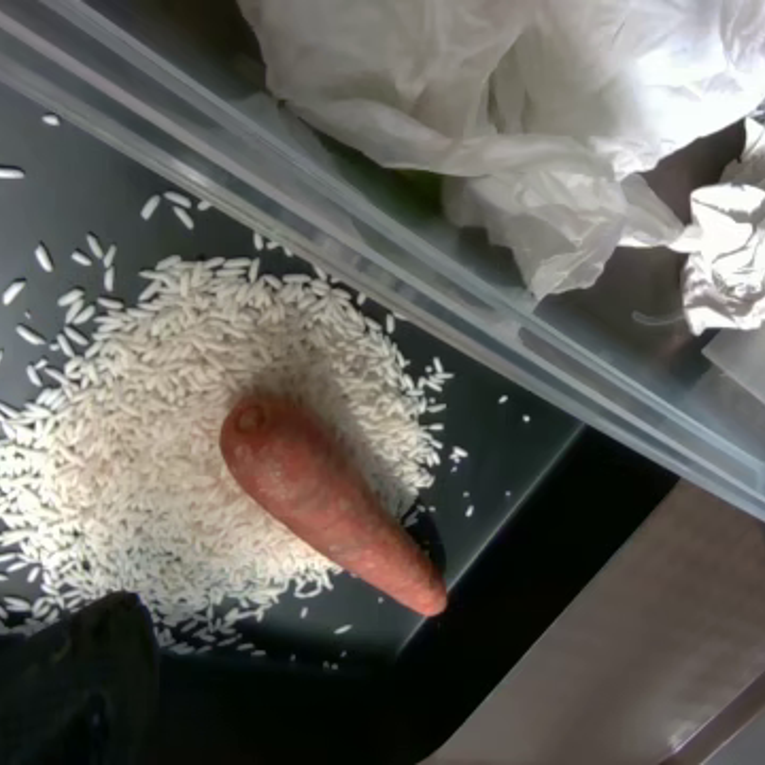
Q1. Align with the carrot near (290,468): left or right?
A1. Left.

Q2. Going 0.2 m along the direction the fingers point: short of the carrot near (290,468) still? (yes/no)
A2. No.

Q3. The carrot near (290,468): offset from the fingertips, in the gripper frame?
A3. 0.046 m left / 0.028 m down / 0.082 m forward.

